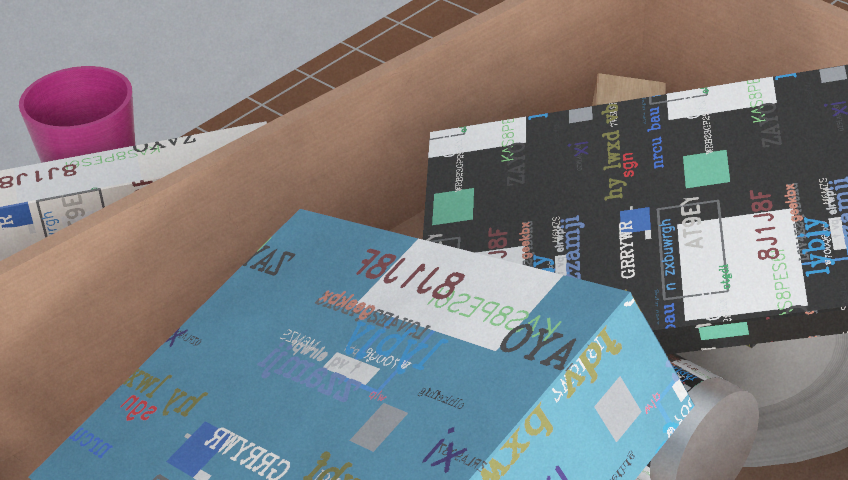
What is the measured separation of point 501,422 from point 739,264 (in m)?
0.248

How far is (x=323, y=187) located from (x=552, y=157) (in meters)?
0.155

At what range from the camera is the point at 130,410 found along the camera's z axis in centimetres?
60.3

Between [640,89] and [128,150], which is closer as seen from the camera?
[128,150]

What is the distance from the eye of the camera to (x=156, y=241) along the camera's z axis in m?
0.776

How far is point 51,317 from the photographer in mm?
749

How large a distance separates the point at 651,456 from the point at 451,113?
0.423 metres

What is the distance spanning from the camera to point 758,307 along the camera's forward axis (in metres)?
0.666

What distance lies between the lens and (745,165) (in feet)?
2.376

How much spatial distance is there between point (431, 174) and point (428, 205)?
0.075 feet

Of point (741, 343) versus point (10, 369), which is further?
point (10, 369)

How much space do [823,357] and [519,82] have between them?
0.268 metres

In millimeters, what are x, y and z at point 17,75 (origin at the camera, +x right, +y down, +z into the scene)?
(-626, -253, 2196)

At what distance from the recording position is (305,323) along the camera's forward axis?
0.586m

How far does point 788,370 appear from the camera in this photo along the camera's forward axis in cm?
80.1

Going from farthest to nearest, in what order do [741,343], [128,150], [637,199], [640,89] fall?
[640,89]
[128,150]
[637,199]
[741,343]

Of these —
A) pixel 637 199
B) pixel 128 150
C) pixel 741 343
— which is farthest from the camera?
pixel 128 150

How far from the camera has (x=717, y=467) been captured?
683 mm

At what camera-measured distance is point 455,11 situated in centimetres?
112.5

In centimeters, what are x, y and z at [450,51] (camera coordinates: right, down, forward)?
(1.6, -11.5, 87.2)

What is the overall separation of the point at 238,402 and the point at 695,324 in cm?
22.7

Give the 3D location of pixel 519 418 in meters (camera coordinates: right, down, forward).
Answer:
(0.032, 0.059, 0.475)

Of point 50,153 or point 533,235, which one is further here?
point 50,153
